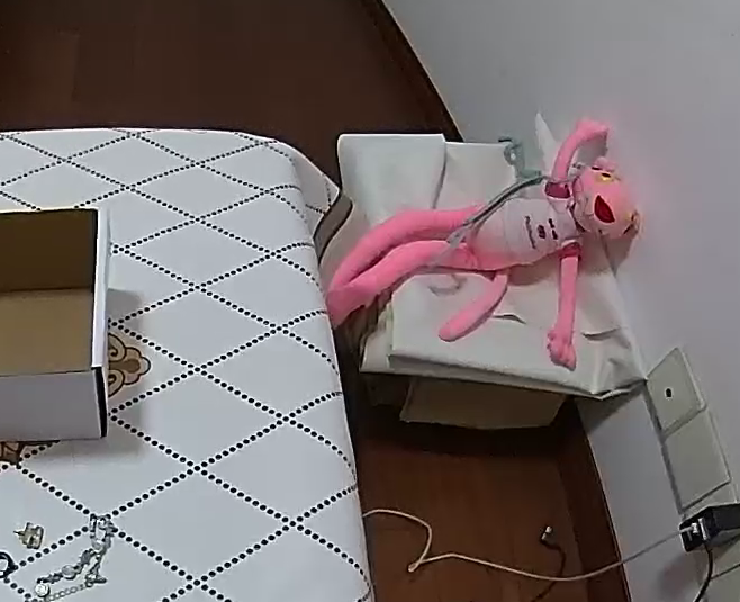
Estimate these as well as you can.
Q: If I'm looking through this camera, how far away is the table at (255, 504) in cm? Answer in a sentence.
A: Relative to the camera, the table at (255, 504) sits at a depth of 36.7 cm.
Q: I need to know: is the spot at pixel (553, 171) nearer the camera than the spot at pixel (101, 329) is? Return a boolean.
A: false
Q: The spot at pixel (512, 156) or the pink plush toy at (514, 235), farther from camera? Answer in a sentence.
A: In this photo, of the spot at pixel (512, 156) and the pink plush toy at (514, 235), the more distant one is the spot at pixel (512, 156).
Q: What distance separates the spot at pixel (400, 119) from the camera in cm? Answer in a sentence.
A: In this image, the depth of the spot at pixel (400, 119) is roughly 149.2 cm.
